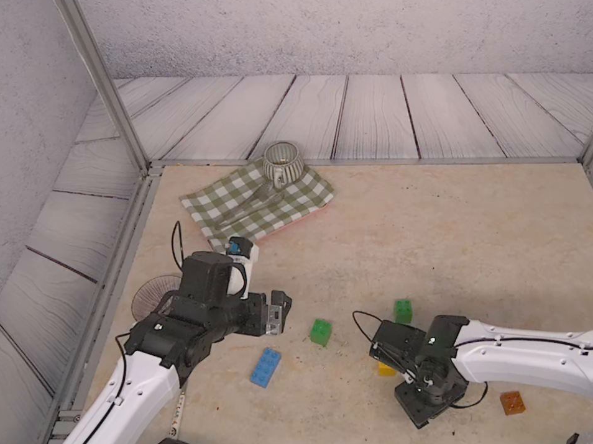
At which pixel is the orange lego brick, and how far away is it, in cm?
(511, 402), 82.7 cm
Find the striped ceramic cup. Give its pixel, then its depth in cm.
(283, 165), 113.1 cm
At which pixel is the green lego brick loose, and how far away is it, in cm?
(320, 330), 90.0 cm
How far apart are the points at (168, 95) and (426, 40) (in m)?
0.610
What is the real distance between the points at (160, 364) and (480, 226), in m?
0.796
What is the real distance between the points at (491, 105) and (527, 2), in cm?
26.5
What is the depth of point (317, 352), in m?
0.905
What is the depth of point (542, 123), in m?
1.192
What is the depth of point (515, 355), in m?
0.530
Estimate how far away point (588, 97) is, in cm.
112.7
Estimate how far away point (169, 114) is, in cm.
115.9
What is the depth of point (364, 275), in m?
1.017
